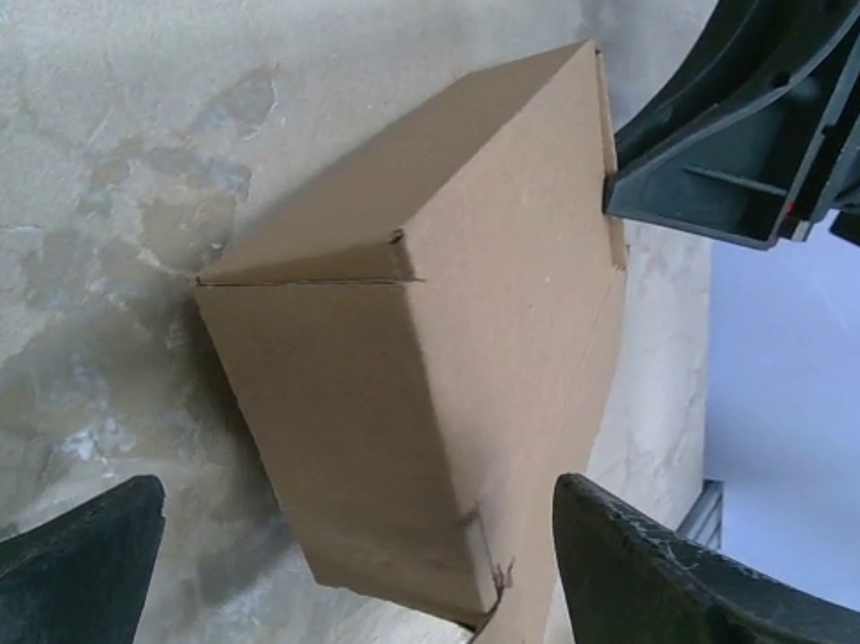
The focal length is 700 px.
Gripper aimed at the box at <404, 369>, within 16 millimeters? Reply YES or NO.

NO

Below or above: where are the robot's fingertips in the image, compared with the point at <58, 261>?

below

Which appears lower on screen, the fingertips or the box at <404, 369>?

the fingertips

